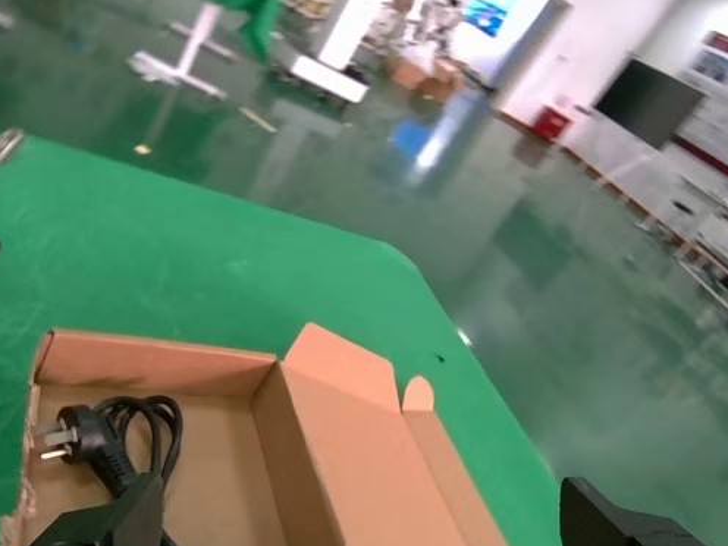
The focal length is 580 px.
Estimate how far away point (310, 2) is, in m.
5.956
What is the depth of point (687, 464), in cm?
262.4
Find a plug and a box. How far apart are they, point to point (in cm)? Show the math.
Plug: at (81, 438), depth ≈ 36.1 cm
Box: at (316, 488), depth ≈ 40.0 cm
Gap across the image ≈ 15.4 cm
Depth gap = 40.0 − 36.1 = 3.9 cm
Straight-line distance = √(gap across the image² + depth gap²) = √(15.4² + 3.9²) = 15.9 cm
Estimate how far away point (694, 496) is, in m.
2.413
